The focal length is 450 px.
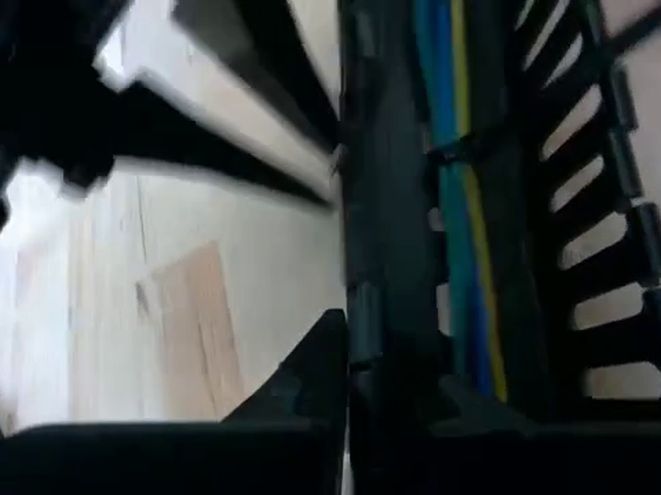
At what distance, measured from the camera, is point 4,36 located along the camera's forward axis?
9.3cm

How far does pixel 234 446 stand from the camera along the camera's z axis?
34mm

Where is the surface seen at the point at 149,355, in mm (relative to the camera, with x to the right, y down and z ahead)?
(-73, 44, 176)

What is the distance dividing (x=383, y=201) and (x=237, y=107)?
0.398 feet

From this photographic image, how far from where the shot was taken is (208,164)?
12.4 cm

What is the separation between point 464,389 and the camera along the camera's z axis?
2.66 inches

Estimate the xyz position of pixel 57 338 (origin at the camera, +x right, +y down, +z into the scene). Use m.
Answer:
(-0.131, 0.044, 0.205)

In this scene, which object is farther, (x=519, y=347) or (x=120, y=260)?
(x=120, y=260)

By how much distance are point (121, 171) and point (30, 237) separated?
76 millimetres

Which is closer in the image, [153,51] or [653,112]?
[653,112]

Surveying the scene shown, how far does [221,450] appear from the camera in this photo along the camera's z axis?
0.034 metres

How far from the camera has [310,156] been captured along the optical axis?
0.549 ft

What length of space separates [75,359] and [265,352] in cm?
10.4

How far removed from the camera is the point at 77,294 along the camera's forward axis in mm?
208

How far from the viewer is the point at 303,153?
0.554ft

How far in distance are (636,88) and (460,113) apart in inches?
1.97

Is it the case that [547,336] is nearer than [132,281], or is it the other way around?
[547,336]

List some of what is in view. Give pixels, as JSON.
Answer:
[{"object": "thin black zip tie", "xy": [486, 135]}, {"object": "cables", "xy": [457, 206]}]
